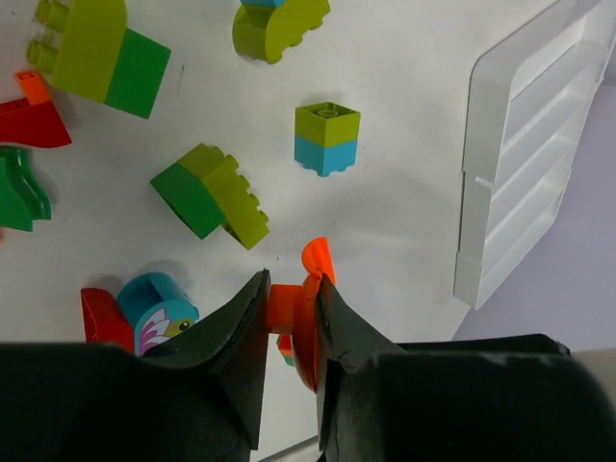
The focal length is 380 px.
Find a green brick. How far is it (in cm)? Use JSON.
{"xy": [144, 58], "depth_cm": 15.4}
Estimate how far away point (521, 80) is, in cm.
45.1
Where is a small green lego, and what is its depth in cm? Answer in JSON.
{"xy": [24, 202], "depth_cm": 16.3}
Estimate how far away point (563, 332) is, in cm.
70.3
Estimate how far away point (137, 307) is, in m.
0.219
